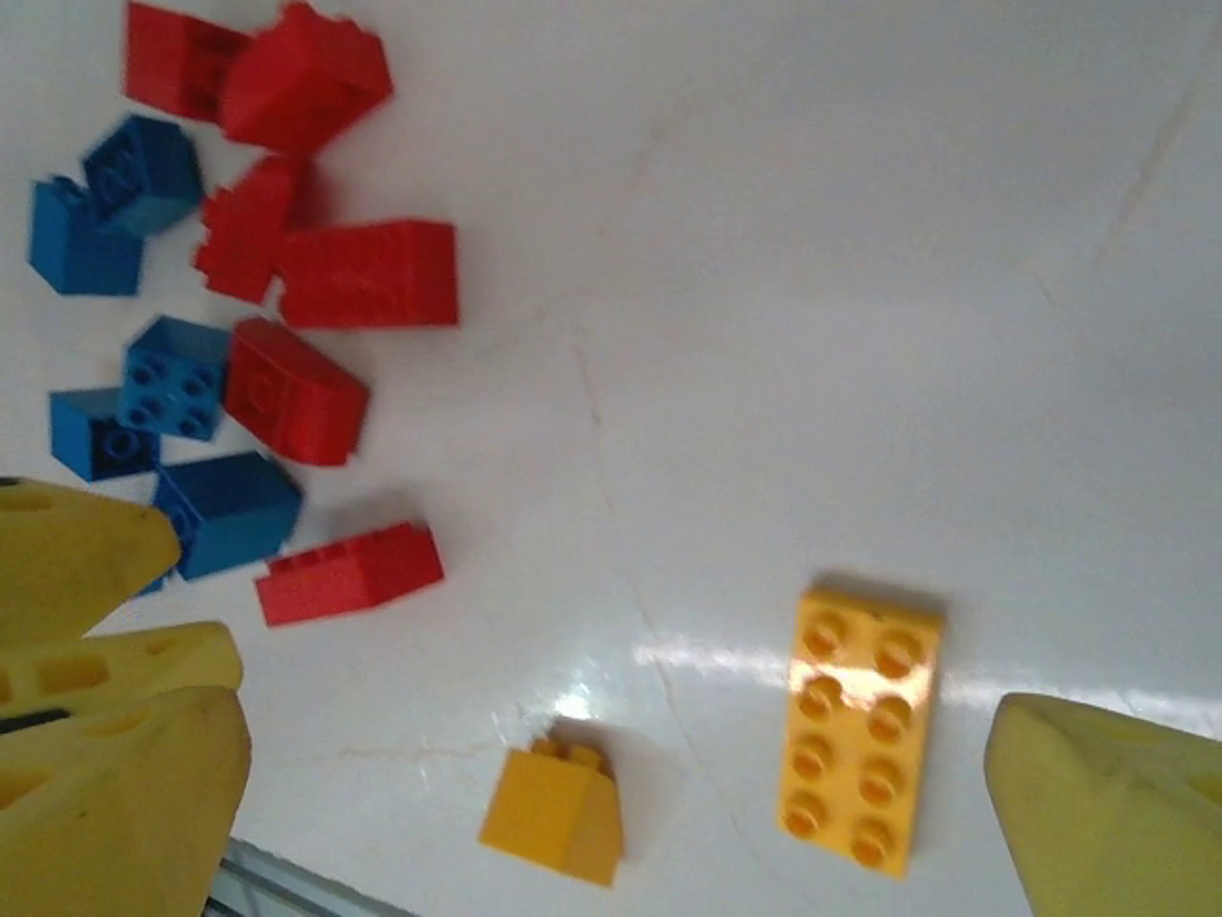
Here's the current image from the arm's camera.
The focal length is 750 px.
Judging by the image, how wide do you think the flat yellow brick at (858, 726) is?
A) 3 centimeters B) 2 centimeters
A
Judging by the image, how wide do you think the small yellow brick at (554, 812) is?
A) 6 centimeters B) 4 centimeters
B
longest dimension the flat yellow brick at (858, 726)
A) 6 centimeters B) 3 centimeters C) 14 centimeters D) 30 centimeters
A
